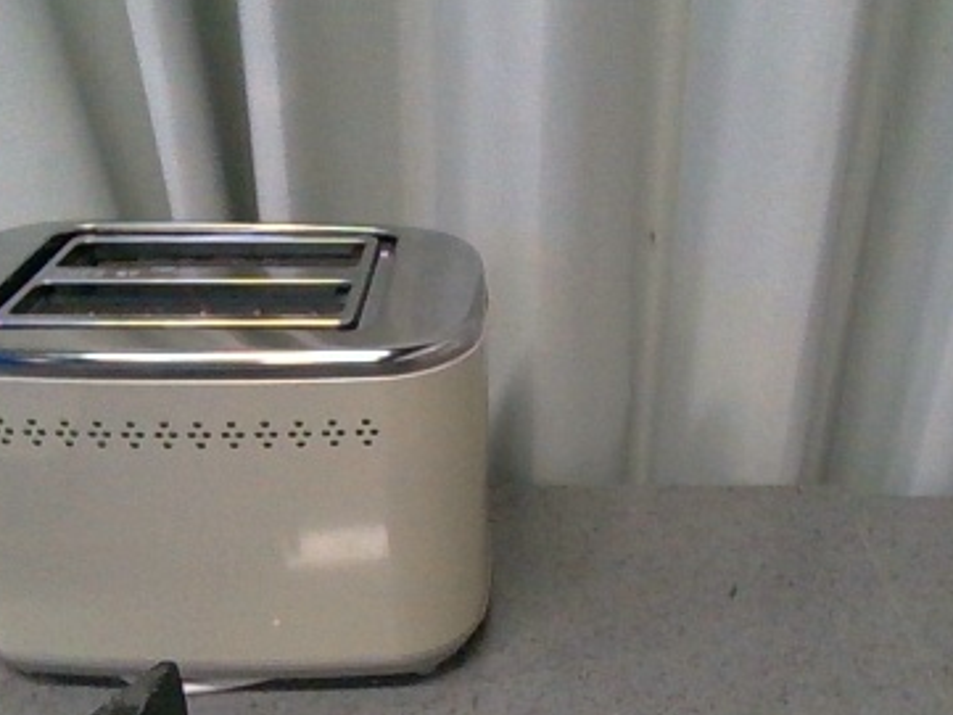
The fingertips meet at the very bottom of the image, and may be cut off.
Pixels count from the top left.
lateral offset of the toaster at column 201, row 436 from the gripper fingers? Give it in mm.
Answer:
Looks like 132 millimeters to the left.
